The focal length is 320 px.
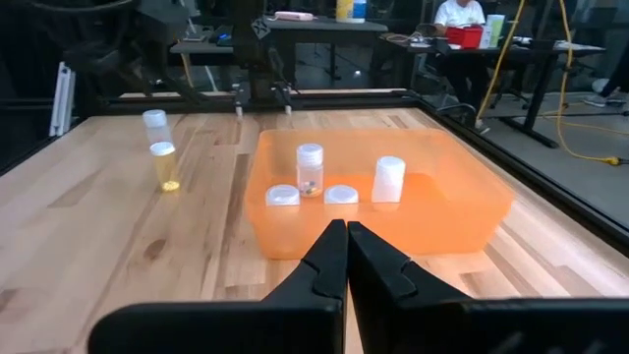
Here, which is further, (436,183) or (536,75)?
(536,75)

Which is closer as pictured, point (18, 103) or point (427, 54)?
point (18, 103)

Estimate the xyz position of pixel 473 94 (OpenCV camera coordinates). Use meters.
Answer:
(1.427, -0.771, 2.928)

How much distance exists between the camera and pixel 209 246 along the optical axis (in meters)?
0.327

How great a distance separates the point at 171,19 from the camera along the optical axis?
0.392 meters

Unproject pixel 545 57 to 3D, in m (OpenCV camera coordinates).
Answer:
(1.978, -1.052, 2.744)

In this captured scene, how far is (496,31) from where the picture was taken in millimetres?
2459

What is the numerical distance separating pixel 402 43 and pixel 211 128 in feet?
7.700

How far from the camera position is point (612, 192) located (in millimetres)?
2133

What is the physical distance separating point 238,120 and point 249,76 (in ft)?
0.340

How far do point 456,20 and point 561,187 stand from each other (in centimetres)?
277.8

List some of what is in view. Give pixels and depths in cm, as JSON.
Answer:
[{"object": "basket", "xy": [409, 224], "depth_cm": 29.8}]

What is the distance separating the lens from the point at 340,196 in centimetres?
30.2

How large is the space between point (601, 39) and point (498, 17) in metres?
2.012

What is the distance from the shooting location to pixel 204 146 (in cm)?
54.9

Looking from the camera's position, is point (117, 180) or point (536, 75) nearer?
point (117, 180)

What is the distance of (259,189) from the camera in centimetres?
36.1

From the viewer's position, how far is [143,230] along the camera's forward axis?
1.140 feet
